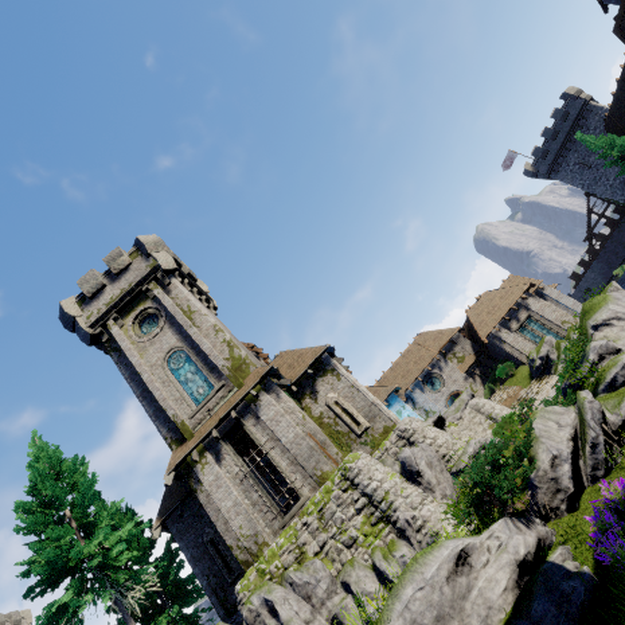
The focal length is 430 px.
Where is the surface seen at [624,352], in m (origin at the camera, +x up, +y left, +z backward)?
(-1.13, -9.21, -12.92)

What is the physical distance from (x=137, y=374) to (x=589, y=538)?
73.6 feet

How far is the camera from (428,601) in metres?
7.71

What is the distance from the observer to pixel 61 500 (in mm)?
21063

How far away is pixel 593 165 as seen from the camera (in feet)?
172

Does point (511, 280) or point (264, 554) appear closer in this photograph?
point (264, 554)

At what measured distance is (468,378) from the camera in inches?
1575

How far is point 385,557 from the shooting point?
1608cm

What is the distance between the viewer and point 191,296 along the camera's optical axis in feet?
87.8

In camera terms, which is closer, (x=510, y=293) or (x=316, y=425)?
(x=316, y=425)

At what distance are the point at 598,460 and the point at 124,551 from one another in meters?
22.0

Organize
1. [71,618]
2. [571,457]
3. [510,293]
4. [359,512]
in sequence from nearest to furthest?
[571,457] → [359,512] → [71,618] → [510,293]

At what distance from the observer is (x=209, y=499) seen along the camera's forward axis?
20.6 metres

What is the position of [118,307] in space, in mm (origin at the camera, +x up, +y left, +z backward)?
(468, 12179, -27106)

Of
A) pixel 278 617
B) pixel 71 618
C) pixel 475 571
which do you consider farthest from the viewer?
pixel 71 618

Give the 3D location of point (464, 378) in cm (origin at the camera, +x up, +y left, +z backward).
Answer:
(-579, -1380, -4014)

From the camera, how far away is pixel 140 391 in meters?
24.6

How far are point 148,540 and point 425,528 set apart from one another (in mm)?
15688

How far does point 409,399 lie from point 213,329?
2277 centimetres

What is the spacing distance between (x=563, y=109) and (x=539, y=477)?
57.9 m

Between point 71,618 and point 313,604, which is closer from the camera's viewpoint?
point 313,604

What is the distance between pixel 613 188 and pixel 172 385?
55.9m

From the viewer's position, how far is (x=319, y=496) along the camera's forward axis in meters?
18.9
